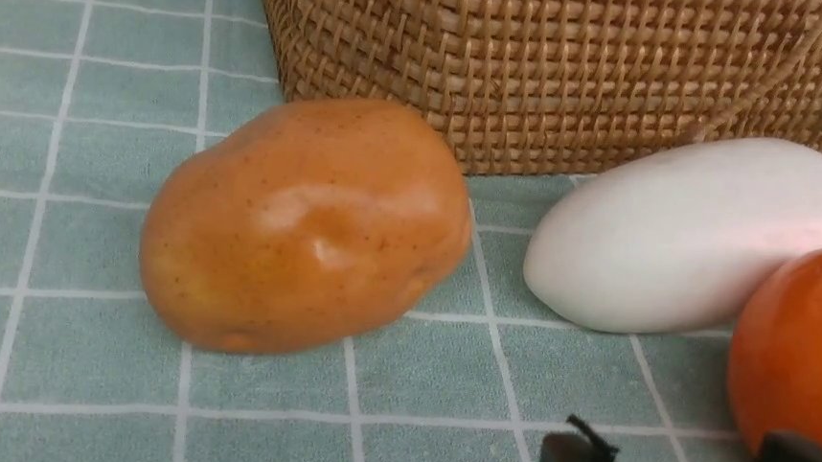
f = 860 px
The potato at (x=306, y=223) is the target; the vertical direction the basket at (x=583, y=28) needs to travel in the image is down.
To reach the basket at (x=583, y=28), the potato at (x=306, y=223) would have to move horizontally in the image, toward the right.
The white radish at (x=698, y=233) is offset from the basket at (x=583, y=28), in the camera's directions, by 2.7 centimeters right, 6.9 centimeters down and 2.5 centimeters back.
